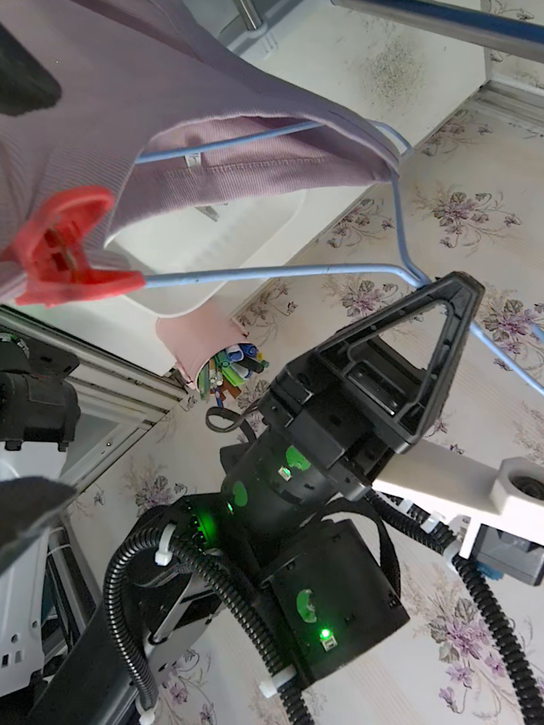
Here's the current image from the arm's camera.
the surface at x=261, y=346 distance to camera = 787 mm.
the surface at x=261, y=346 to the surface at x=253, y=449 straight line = 522 mm.
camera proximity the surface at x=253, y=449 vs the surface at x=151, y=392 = The surface at x=253, y=449.
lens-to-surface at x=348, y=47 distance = 507 mm.
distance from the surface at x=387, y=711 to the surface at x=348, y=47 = 788 mm.
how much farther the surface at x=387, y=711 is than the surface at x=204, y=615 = 248 mm.
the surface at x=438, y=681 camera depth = 559 mm.
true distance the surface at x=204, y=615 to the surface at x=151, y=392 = 474 mm.
